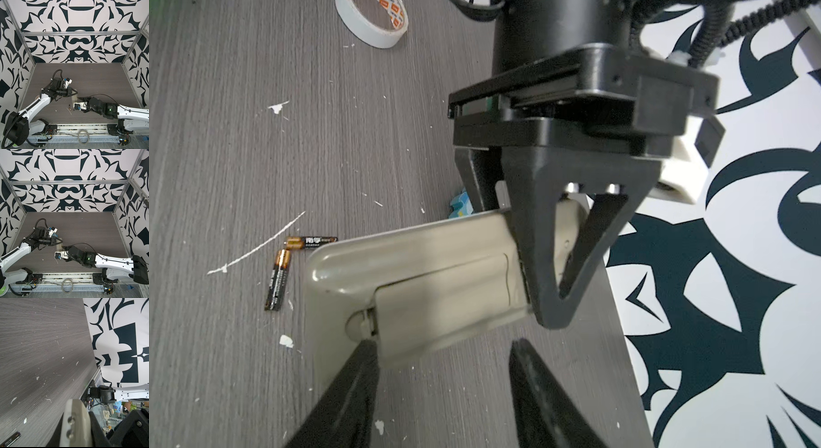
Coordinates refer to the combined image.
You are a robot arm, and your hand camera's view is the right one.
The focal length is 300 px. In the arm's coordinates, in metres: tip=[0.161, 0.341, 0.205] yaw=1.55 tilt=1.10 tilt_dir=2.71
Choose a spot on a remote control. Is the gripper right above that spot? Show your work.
Remote control: at (360, 262)
Where the gripper would land: (404, 355)
Error right in the picture ≈ -0.023 m
Error up in the picture ≈ 0.028 m
Picture right, in the arm's axes = (cos(yaw), sin(yaw)) = (cos(1.55), sin(1.55)) = (0.021, 1.000)
Picture up, in the arm's axes = (-sin(yaw), cos(yaw)) = (-1.000, 0.021)
Move = error right · picture right + error up · picture up = -0.023 · (0.021, 1.000) + 0.028 · (-1.000, 0.021) = (-0.028, -0.022) m
Target = tip + move = (0.161, 0.341) + (-0.028, -0.022) = (0.133, 0.319) m
Distance to move = √((-0.028)² + (-0.022)²) = 0.036 m
Lined up (within 0.02 m)? 0.036 ≥ 0.02, so no
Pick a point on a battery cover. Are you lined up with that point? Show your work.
Battery cover: at (445, 286)
Where the gripper would land: (404, 355)
Error right in the picture ≈ 0.009 m
Error up in the picture ≈ 0.022 m
Picture right, in the arm's axes = (cos(yaw), sin(yaw)) = (cos(1.55), sin(1.55)) = (0.021, 1.000)
Picture up, in the arm's axes = (-sin(yaw), cos(yaw)) = (-1.000, 0.021)
Move = error right · picture right + error up · picture up = 0.009 · (0.021, 1.000) + 0.022 · (-1.000, 0.021) = (-0.022, 0.009) m
Target = tip + move = (0.161, 0.341) + (-0.022, 0.009) = (0.139, 0.350) m
Distance to move = √((-0.022)² + 0.009²) = 0.024 m
Lined up (within 0.02 m)? 0.024 ≥ 0.02, so no
